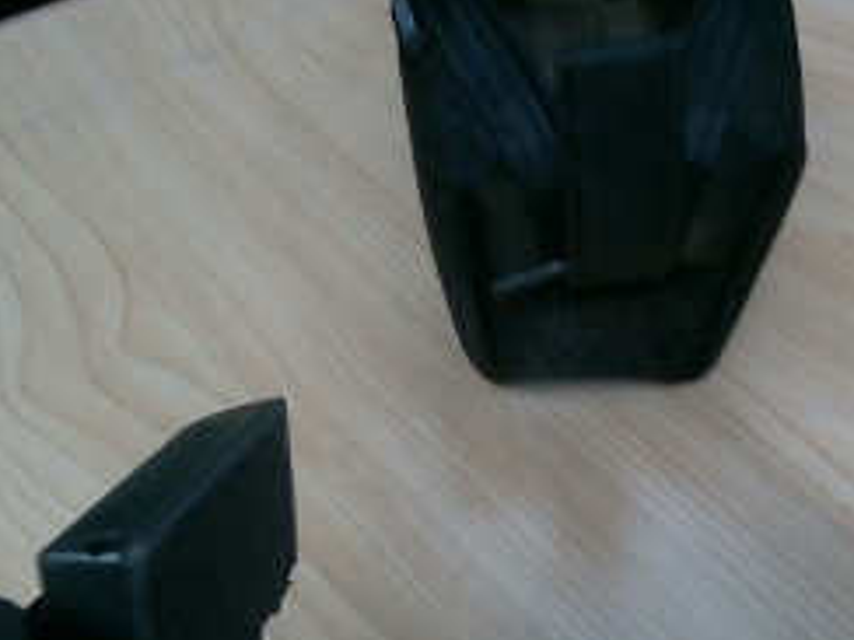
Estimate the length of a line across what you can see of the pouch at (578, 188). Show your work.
True size ~ 7.0 cm
Edge pixels: (421, 188), (796, 188)
Apparent size = 796 - 421 = 375 px
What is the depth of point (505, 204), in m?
0.135
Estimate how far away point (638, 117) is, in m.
0.116
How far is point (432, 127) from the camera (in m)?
0.137
